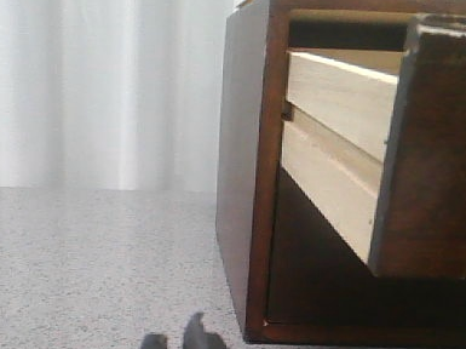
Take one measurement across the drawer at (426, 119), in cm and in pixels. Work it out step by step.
True span ≈ 7.9 cm
Edge pixels: (426, 16), (426, 278)
Span in the image = 278 − 16 = 262 px
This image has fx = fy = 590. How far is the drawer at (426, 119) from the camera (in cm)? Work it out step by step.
Depth = focal length × true span ÷ span in the image = 590 × 7.9 ÷ 262 = 17.8 cm
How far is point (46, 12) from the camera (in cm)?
71.8
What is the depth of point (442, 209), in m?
0.184
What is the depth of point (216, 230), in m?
0.606
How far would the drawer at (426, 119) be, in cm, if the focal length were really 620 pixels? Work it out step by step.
Depth = focal length × true span ÷ span in the image = 620 × 7.9 ÷ 262 = 18.7 cm
